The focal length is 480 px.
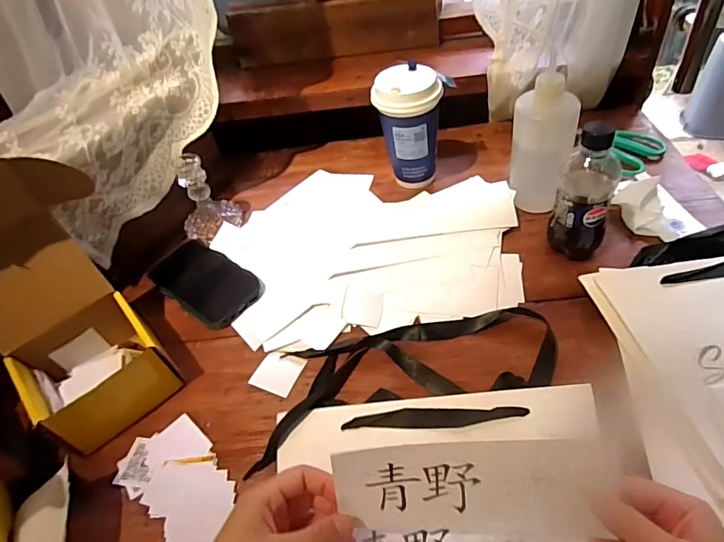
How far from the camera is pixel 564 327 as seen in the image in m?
0.479

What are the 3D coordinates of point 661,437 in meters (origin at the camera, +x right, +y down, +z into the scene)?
(0.256, 0.142, 0.382)

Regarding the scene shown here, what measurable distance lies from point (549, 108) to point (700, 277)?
243mm

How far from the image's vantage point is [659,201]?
0.562m

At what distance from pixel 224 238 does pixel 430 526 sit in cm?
43.8

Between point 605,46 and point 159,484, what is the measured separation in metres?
0.760

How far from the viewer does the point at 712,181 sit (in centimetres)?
183.1

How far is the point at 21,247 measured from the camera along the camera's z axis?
1.627 feet

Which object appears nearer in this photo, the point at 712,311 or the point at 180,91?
the point at 712,311

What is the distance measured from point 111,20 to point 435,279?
534 mm

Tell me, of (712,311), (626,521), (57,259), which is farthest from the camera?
(57,259)

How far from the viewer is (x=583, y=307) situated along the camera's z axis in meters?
0.489

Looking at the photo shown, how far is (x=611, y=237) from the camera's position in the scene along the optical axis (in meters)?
0.555

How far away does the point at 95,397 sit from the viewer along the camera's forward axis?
46.6 cm

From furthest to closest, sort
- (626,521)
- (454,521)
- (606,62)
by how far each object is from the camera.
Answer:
(606,62) → (454,521) → (626,521)

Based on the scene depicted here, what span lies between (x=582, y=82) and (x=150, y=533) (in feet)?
2.501

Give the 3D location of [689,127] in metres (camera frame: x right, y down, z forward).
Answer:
(1.536, -0.668, 2.092)

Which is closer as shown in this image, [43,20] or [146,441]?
[146,441]

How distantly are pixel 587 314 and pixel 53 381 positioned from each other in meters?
0.539

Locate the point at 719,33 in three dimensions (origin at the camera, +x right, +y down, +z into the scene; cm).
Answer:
(155.4, -102.8, 192.8)

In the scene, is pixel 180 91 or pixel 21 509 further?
pixel 180 91

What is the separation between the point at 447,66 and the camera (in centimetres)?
73.8

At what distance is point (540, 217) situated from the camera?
0.596 meters
